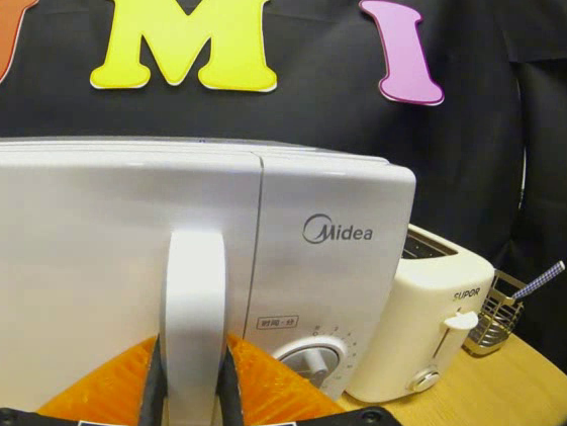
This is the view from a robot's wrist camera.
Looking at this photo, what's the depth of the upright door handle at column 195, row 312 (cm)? 10.3 cm
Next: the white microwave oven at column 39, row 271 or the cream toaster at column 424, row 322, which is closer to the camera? the white microwave oven
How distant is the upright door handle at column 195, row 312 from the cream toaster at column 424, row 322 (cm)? 18.3 cm
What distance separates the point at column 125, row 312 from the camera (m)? 0.120 m
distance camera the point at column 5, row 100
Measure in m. 0.395 m
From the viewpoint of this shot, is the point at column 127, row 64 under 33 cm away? no
